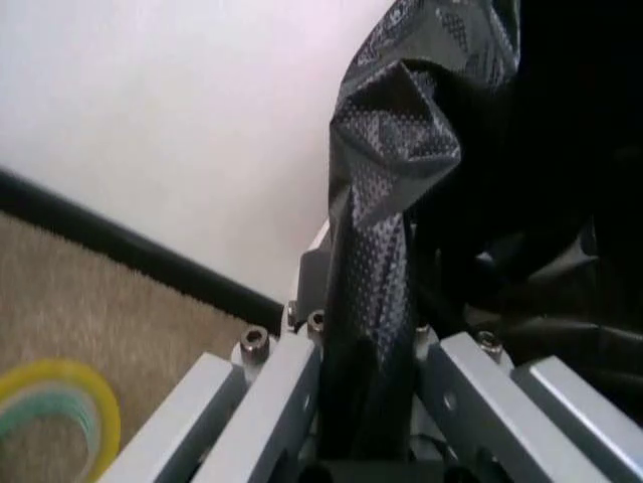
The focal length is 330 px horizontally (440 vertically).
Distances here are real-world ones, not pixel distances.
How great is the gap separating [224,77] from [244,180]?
0.093 metres

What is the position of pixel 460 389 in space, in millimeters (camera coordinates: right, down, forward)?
(33, 26, 76)

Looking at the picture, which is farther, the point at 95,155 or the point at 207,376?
the point at 95,155

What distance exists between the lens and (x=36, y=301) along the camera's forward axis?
0.366 m

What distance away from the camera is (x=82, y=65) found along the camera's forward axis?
30.4 cm

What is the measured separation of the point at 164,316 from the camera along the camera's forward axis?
0.446 m

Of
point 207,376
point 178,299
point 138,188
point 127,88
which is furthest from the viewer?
point 178,299

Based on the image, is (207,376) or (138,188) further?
(138,188)

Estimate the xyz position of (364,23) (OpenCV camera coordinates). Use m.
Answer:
(0.042, -0.153, 0.300)

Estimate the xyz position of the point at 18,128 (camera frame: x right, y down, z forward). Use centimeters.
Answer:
(-31.1, -9.0, 33.3)

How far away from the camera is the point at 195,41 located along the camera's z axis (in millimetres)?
298

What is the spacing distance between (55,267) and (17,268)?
34 mm

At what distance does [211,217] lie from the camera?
1.346ft

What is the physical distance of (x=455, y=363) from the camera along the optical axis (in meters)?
0.078

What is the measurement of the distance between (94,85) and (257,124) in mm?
158

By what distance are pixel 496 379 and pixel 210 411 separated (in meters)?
0.064

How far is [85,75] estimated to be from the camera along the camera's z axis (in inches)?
12.15

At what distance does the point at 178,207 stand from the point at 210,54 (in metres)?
0.155

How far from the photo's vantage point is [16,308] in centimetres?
35.2

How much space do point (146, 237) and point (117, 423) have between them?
0.177 m

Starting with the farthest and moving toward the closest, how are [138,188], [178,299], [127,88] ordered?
[178,299] > [138,188] > [127,88]

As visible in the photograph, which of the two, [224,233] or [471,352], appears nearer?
[471,352]

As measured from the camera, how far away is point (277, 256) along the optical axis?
0.451 meters
